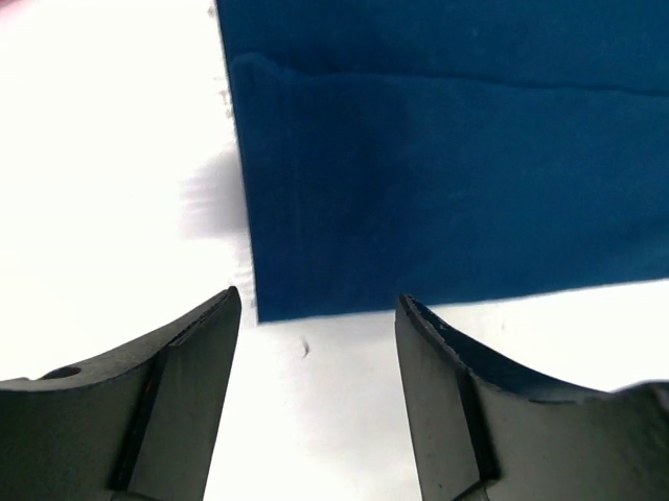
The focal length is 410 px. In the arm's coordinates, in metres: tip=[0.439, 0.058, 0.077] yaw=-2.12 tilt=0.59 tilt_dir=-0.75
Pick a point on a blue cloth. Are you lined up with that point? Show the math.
Blue cloth: pixel (444, 151)
Where the gripper would land: (306, 252)
Offset right in the image ≈ 0.068 m
Offset up in the image ≈ 0.050 m
Image right, in the arm's axes = (cos(yaw), sin(yaw)) = (cos(-2.12), sin(-2.12)) = (-0.522, -0.853)
Image up, in the arm's axes = (-sin(yaw), cos(yaw)) = (0.853, -0.522)
Move = offset right × image right + offset up × image up = 0.068 × (-0.522, -0.853) + 0.050 × (0.853, -0.522) = (0.007, -0.084) m
New position = tip + move = (0.439, 0.058) + (0.007, -0.084) = (0.446, -0.026) m
Length of the move = √(0.007² + (-0.084)²) = 0.084 m
Lined up (within 0.02 m)? 0.084 ≥ 0.02, so no
